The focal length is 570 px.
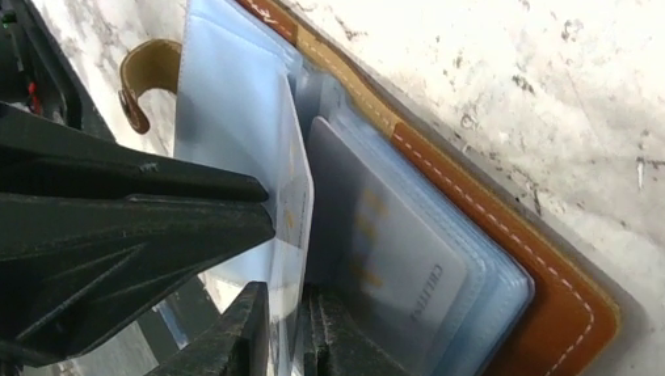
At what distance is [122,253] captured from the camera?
15.6cm

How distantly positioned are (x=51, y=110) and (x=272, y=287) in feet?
0.963

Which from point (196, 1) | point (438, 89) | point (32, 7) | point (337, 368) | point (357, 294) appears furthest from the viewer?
point (32, 7)

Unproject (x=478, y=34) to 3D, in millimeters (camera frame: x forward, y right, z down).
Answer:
(108, 27, -28)

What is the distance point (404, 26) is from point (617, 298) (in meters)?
0.068

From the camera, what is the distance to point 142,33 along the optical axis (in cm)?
24.3

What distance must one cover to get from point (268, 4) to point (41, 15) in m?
0.291

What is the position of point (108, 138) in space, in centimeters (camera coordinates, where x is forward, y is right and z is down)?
(32.7, -13.0, -2.9)

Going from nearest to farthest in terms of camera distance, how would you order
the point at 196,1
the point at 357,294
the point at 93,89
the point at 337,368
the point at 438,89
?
1. the point at 337,368
2. the point at 438,89
3. the point at 357,294
4. the point at 196,1
5. the point at 93,89

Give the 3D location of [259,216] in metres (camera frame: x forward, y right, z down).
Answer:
(0.167, -0.022, 0.009)

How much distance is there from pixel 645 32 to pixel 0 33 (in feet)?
1.367

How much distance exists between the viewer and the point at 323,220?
148mm

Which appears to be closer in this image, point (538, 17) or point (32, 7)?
point (538, 17)

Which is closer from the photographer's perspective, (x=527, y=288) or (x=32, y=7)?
(x=527, y=288)

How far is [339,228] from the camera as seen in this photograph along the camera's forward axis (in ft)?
0.466

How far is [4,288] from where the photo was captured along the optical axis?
0.505ft

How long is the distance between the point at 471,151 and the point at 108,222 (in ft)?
0.301

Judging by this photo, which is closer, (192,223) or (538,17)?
(538,17)

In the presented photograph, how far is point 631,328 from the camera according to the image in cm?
9.7

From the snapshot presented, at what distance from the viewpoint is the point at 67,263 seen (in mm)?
153

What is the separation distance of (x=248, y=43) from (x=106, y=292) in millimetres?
87

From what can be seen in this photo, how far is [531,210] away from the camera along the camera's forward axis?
108 mm

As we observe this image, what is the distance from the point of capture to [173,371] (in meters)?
0.084
